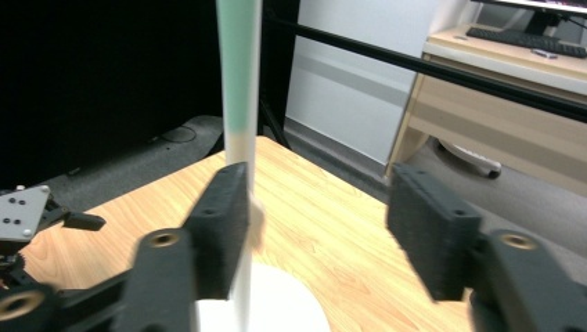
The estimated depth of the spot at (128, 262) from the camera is 42.4 cm.
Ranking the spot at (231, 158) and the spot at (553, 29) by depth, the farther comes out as the spot at (553, 29).
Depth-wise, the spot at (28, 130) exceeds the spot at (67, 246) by 73.1 cm.
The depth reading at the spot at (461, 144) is 134.8 cm.
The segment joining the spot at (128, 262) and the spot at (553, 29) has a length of 177.8 cm.
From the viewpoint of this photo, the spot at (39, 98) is 114.6 cm away.
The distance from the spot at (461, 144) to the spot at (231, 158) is 141.4 cm.
